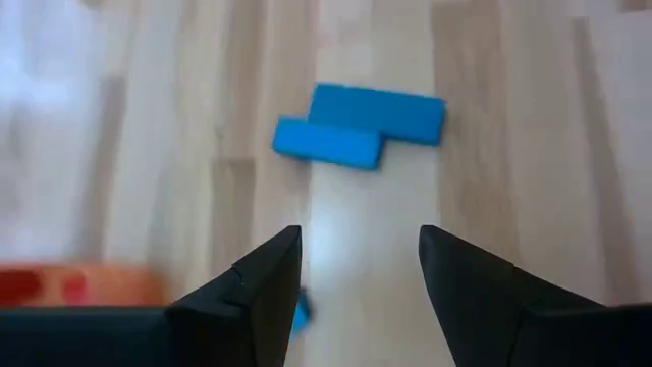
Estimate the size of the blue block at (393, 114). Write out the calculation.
Physical span: about 8.8 cm
Opposite edges: (313, 101), (442, 123)
Apparent span = sqrt((442 - 313)^2 + (123 - 101)^2) = 131 px
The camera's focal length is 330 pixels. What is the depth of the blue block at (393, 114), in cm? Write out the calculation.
Depth = focal length * physical span / apparent span = 330 * 8.8 / 131 = 22.2 cm
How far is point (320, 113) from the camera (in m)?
0.23
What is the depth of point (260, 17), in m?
0.28
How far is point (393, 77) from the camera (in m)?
0.24
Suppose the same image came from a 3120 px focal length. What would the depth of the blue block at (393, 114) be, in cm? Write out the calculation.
Depth = focal length * physical span / apparent span = 3120 * 8.8 / 131 = 209.6 cm
